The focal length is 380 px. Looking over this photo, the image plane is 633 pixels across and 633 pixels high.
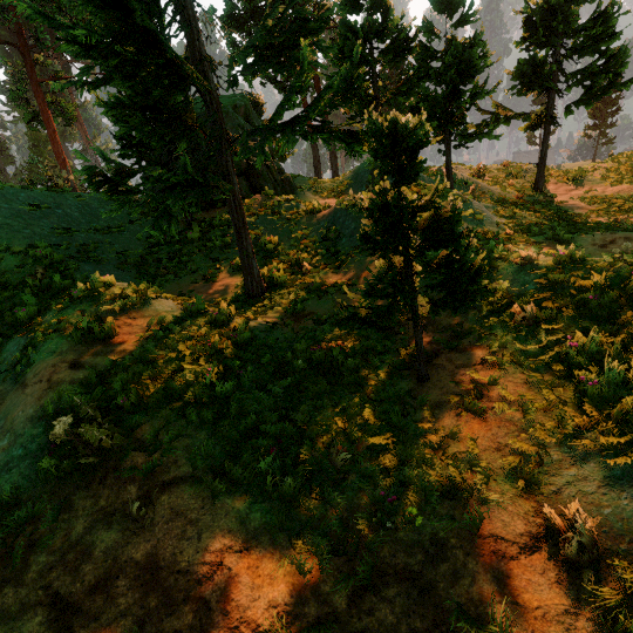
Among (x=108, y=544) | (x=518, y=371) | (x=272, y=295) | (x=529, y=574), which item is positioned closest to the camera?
(x=529, y=574)

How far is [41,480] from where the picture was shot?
177 inches

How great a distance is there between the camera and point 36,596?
11.1 ft

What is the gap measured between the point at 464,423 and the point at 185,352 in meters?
4.37

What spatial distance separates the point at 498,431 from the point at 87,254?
11299mm

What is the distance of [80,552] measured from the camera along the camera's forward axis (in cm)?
371

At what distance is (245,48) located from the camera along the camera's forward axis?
7.70 m

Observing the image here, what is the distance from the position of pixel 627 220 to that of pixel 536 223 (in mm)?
3829

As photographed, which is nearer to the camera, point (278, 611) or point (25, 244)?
point (278, 611)

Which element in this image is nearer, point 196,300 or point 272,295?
point 196,300

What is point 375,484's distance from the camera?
4165 millimetres

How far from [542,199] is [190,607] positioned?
69.3 feet

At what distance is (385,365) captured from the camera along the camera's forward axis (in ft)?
20.3

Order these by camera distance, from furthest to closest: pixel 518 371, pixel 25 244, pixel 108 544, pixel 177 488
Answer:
pixel 25 244 → pixel 518 371 → pixel 177 488 → pixel 108 544

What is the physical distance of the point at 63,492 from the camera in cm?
441

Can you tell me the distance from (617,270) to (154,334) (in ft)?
25.5

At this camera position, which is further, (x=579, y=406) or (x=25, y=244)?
(x=25, y=244)

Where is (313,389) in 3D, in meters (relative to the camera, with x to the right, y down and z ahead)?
(-0.04, 1.12, 5.76)

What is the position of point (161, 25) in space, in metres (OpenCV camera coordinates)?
(-2.30, -4.32, 5.52)

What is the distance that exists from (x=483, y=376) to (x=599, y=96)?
19.1 metres

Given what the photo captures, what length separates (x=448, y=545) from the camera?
11.5ft

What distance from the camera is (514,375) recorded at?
203 inches

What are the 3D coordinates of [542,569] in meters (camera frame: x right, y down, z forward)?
(1.88, 2.10, 3.13)
